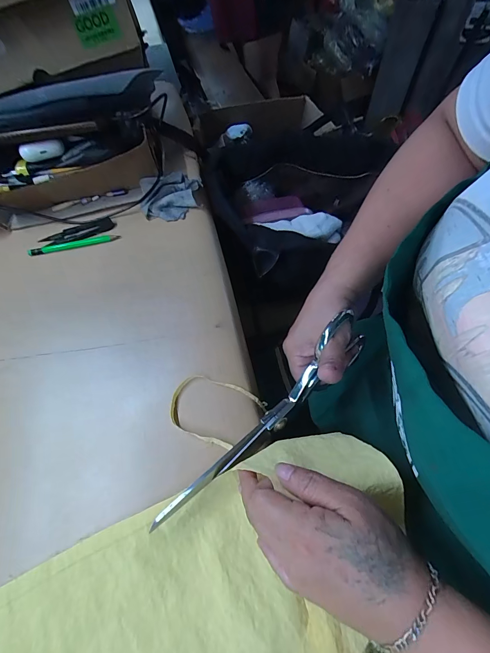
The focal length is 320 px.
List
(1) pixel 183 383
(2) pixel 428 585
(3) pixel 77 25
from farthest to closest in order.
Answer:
(3) pixel 77 25 → (1) pixel 183 383 → (2) pixel 428 585

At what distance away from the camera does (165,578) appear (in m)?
0.237

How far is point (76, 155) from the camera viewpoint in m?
0.419

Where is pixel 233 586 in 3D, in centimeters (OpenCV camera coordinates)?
(-0.8, 18.8, 23.3)

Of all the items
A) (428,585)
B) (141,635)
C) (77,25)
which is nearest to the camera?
(428,585)

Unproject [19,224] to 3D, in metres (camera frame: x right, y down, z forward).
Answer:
(-0.305, -0.139, 0.435)

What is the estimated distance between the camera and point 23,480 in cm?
27.9

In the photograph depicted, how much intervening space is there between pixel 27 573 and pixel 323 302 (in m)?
0.315

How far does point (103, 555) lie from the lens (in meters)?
0.243

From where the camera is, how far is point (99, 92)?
1.326 ft

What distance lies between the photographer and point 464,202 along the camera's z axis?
185mm

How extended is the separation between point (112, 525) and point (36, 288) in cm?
28.2

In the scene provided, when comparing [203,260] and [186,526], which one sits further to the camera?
[203,260]

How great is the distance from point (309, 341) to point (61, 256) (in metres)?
0.333

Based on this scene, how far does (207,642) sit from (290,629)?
0.188 ft

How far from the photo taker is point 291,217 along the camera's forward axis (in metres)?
0.507

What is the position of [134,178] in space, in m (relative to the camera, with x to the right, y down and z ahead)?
(-0.155, -0.208, 0.452)

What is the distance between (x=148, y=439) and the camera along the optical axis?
289 millimetres

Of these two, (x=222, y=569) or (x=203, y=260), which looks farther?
(x=203, y=260)

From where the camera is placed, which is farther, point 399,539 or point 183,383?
point 183,383

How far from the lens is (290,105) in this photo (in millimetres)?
931

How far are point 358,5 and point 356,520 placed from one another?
237.1 centimetres

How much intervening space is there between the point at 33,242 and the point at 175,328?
241mm
